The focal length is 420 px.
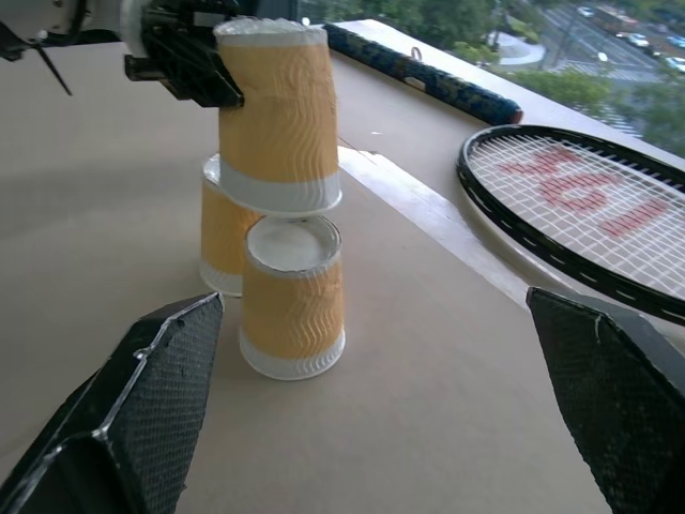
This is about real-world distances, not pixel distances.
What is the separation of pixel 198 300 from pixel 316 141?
0.139 m

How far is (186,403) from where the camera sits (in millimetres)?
80

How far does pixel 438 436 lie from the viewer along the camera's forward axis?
235 millimetres

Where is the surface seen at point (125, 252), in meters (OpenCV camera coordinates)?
(-0.165, -0.003, 0.328)

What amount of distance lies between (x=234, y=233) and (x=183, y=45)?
11.1 centimetres

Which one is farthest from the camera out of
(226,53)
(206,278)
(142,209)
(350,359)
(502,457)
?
(142,209)

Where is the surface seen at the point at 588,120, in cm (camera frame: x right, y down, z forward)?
(38.5, -20.9, 64.2)

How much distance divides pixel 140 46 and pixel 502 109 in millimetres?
461

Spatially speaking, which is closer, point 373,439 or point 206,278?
point 373,439

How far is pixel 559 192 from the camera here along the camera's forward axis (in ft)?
1.429

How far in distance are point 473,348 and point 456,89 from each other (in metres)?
0.433

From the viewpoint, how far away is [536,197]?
42.2cm

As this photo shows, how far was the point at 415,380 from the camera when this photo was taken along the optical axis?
26.1 cm

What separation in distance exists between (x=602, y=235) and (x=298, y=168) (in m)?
0.319

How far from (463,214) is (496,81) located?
1.478ft

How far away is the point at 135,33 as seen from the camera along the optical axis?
0.780 feet

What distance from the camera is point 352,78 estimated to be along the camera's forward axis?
0.647 metres

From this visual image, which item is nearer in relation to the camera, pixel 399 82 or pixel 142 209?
pixel 142 209

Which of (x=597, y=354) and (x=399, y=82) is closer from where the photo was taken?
(x=597, y=354)

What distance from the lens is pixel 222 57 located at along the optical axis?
7.92 inches

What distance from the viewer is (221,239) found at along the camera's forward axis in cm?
28.0

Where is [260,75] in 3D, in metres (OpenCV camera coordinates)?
(-0.035, -0.084, 0.194)

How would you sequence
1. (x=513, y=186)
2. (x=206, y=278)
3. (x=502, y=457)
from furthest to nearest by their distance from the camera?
1. (x=513, y=186)
2. (x=206, y=278)
3. (x=502, y=457)
